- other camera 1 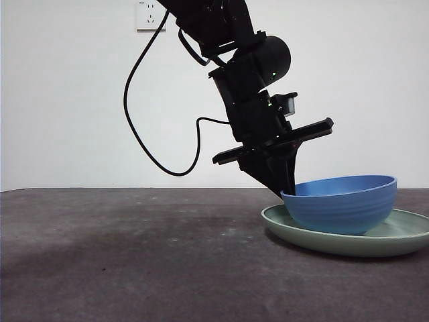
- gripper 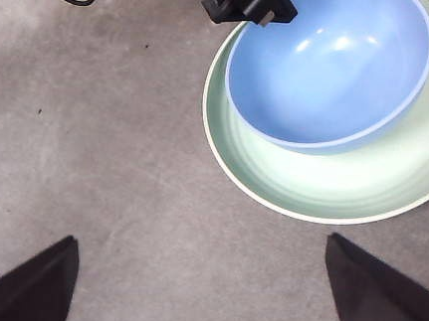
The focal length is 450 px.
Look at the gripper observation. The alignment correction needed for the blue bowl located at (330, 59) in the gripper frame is 101 mm to the right and 4 mm up.
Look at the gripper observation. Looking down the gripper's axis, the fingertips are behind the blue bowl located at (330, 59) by 252 mm.
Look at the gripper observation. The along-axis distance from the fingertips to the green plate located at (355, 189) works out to 180 mm.
